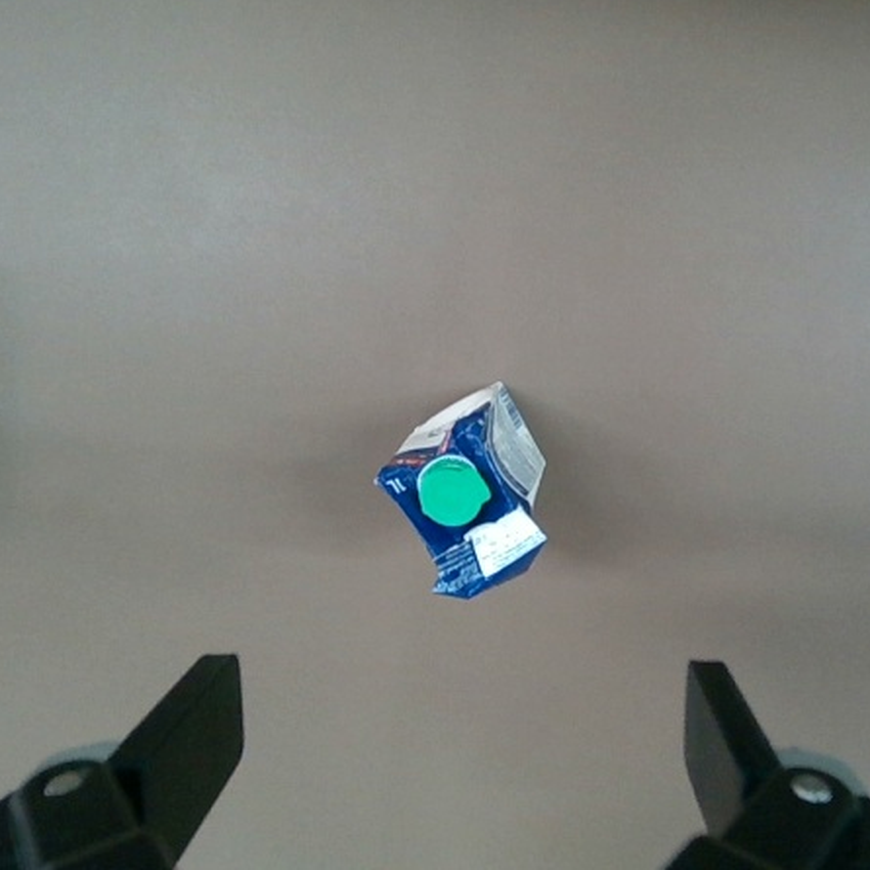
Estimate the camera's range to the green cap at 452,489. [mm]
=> approx. 367 mm
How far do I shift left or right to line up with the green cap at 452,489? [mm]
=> left by 20 mm
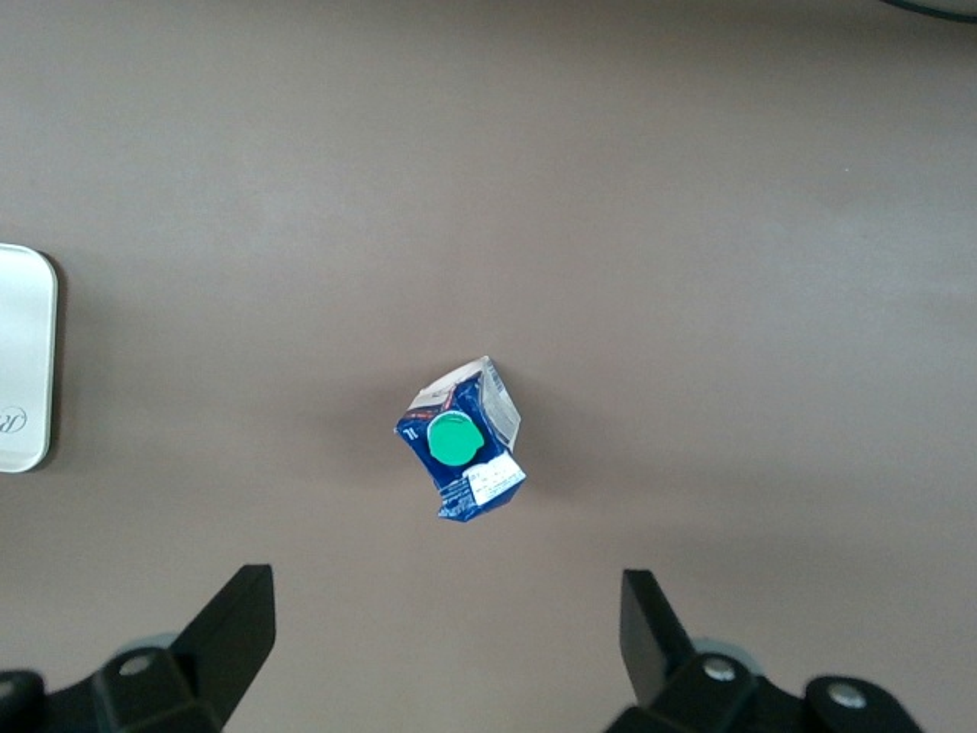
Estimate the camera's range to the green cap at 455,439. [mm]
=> approx. 371 mm
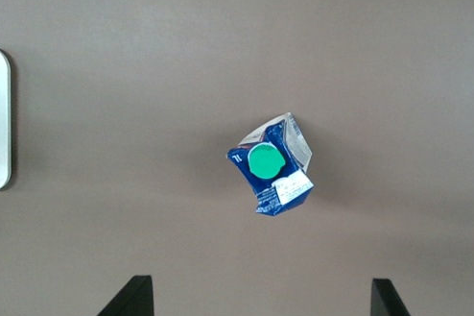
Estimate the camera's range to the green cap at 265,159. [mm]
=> approx. 352 mm
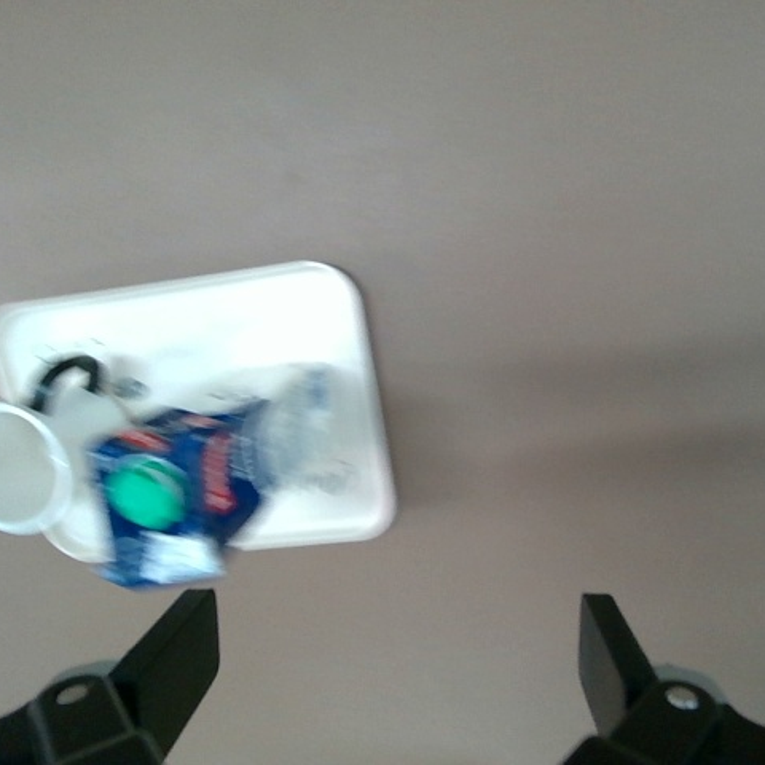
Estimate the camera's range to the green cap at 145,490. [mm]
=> approx. 289 mm
